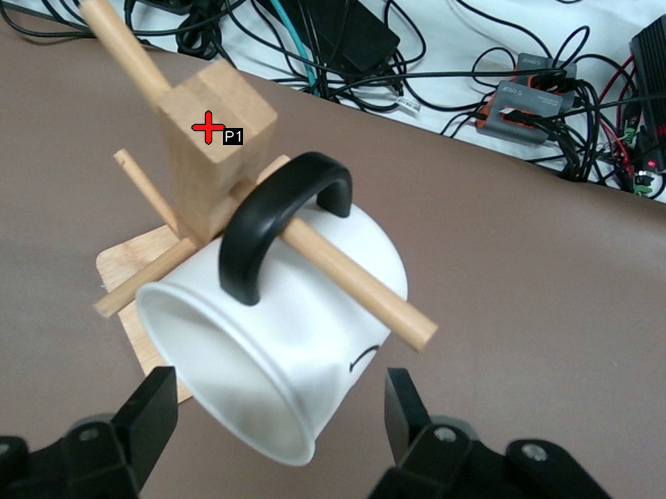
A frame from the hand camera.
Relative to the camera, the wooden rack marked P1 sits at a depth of 122 millimetres.
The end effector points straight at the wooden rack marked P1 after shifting 17 millimetres left and 95 millimetres up.
